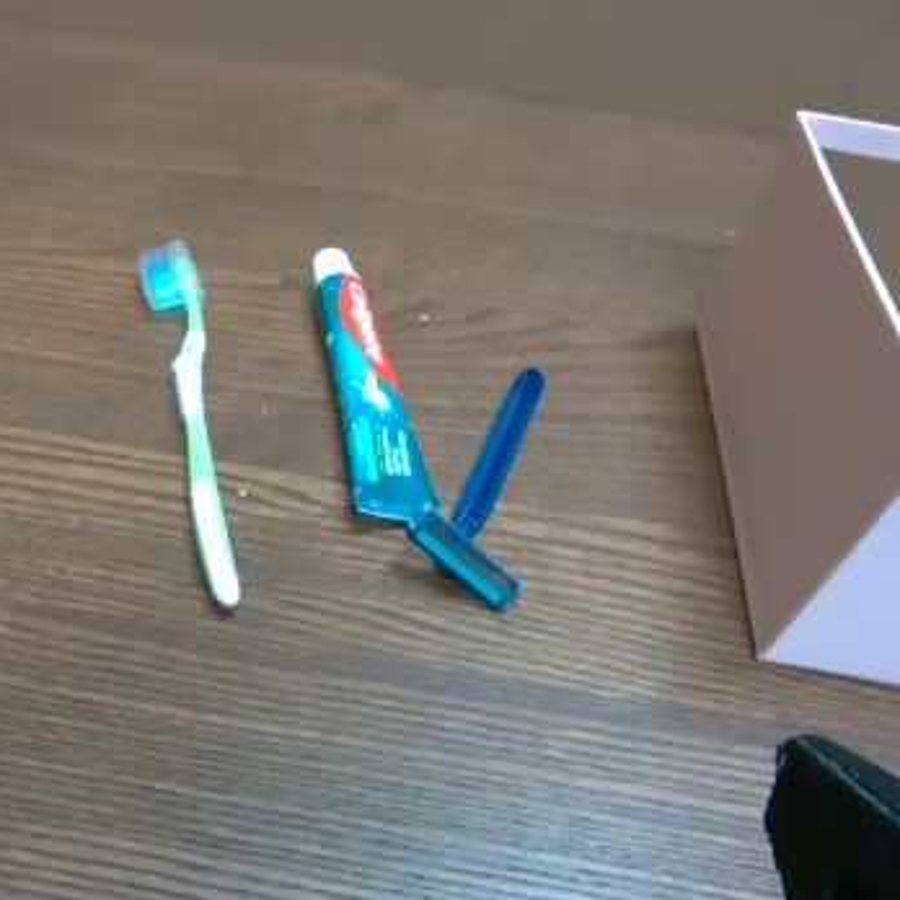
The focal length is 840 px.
(1) Where along the depth axis is the toothbrush located at <169, 275>, counting from the camera in cm? Roughly is fine. Answer in JSON.
Solution: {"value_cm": 37}
(2) how far left-right is the toothbrush located at <169, 275> relative to the hand
[cm] Roughly is fine. Answer in JSON. Count right as positive.
Solution: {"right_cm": -9}
